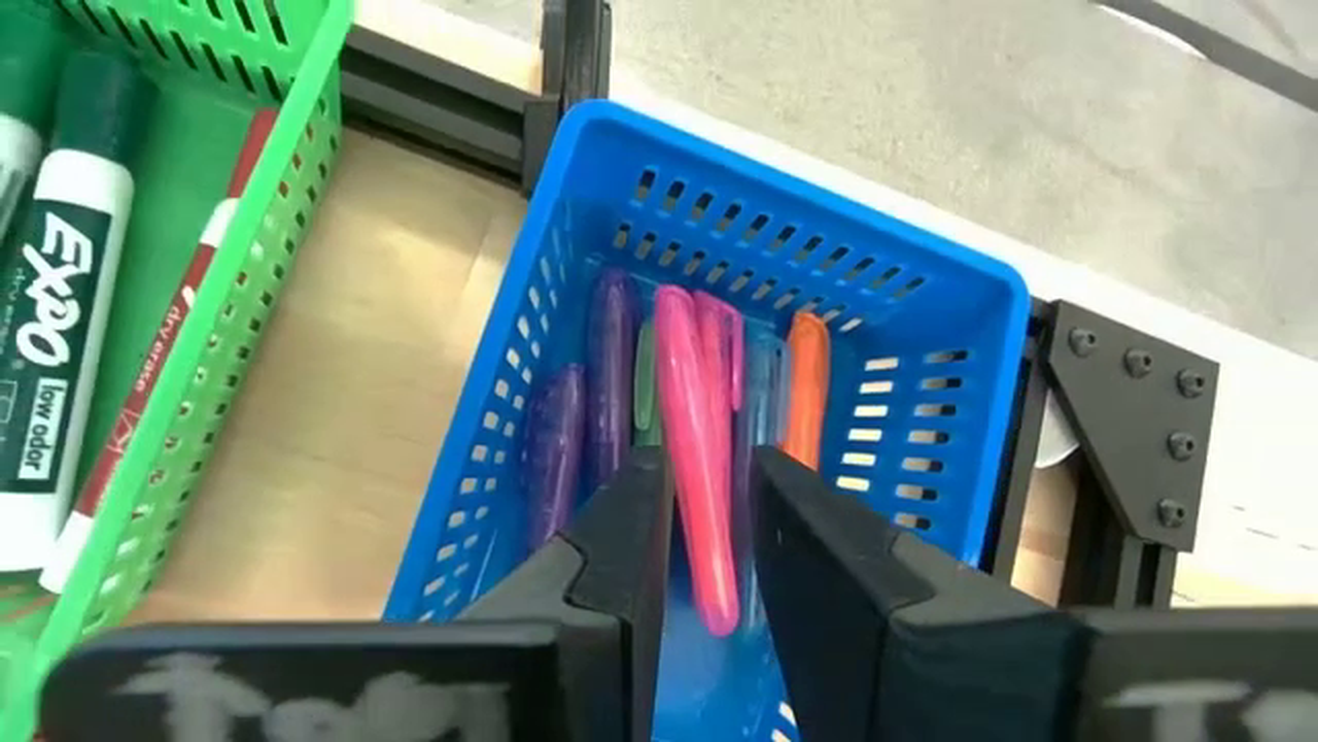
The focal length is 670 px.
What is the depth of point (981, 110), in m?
1.23
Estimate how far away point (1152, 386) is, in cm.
20.1
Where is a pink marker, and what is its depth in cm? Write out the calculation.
Pixel: (697, 382)
Edge pixels: (698, 308), (698, 609)
Apparent size = 609 - 308 = 301 px
Real size ≈ 7.7 cm
Distance = focal length × real size / apparent size = 670 × 7.7 / 301 = 17.1 cm
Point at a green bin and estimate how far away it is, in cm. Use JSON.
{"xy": [239, 54], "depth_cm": 15.7}
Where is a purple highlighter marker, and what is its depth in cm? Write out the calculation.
Pixel: (557, 415)
Edge pixels: (527, 455), (578, 459)
Apparent size = √((578 - 527)² + (459 - 455)²) = 51 px
Real size ≈ 1.3 cm
Distance = focal length × real size / apparent size = 670 × 1.3 / 51 = 17.1 cm
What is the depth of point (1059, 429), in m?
0.20
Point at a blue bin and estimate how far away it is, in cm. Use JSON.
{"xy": [655, 205], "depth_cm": 16.0}
